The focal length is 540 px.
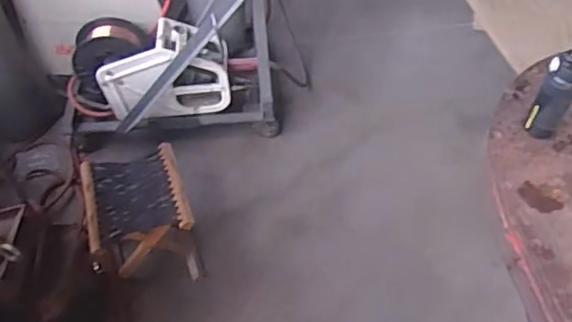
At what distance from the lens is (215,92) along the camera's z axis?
2.035 meters

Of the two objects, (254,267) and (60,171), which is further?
(60,171)

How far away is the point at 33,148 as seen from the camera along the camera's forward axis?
88.10 inches

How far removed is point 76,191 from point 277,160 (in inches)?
29.50

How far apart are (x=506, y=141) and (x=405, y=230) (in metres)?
0.484

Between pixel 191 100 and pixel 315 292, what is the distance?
34.00 inches

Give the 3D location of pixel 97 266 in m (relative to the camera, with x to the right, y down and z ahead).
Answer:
(-0.591, 0.332, 1.702)

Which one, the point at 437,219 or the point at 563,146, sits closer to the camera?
the point at 563,146

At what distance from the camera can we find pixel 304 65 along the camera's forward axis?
94.86 inches

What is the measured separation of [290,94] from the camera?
226.3 centimetres

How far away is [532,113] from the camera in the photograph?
133.2cm

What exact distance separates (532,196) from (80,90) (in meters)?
1.629

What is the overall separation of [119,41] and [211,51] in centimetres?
37.9

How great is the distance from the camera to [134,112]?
1.992 m

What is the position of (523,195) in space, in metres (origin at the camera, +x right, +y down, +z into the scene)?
(0.549, 0.080, 1.254)

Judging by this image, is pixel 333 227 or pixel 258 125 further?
pixel 258 125

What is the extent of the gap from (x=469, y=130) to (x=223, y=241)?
1153 millimetres

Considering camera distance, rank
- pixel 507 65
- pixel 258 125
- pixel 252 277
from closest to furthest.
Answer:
pixel 252 277 → pixel 258 125 → pixel 507 65

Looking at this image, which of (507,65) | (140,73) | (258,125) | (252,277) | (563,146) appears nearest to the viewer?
(563,146)

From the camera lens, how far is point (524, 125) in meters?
1.374

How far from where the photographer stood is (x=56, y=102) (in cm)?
232.7

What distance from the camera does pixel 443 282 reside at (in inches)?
64.27

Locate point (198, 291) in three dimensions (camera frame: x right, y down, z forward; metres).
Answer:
(-0.269, 0.402, 1.671)
